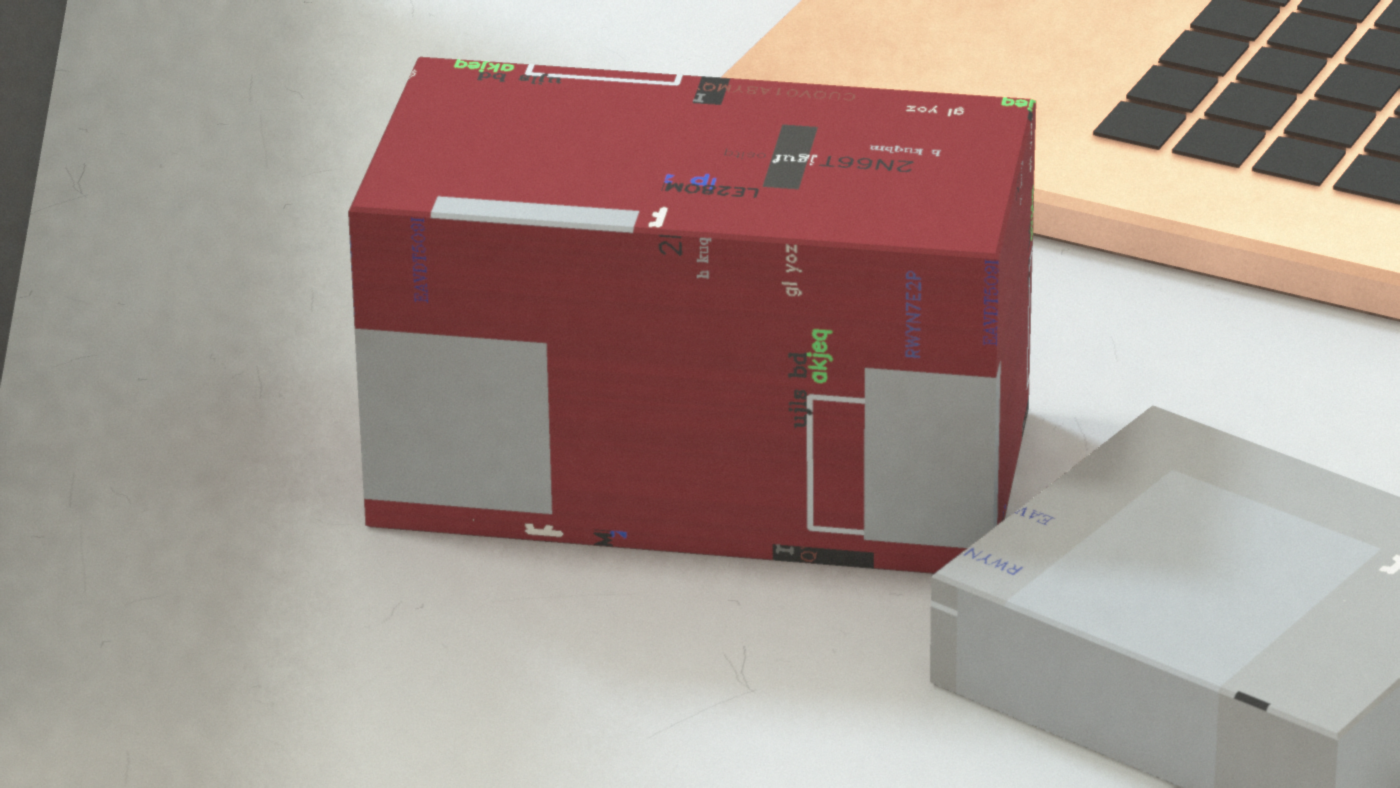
the spot at pixel [168, 407] distance to camera (cm): 109.3
estimated depth of the box at [694, 313] (cm): 101.3
the spot at pixel [453, 767] camera range (cm): 98.3
the box at [694, 313] to the spot at pixel [1134, 531] straight line (cm): 9.5
the spot at pixel [958, 359] distance from the spot at pixel [830, 547] (cm): 5.2
the spot at pixel [168, 407] ↔ the spot at pixel [453, 767] distance (cm): 14.5
depth of the spot at pixel [830, 547] (cm): 103.6
the spot at pixel [763, 275] → the spot at pixel [777, 227] length (cm): 1.0
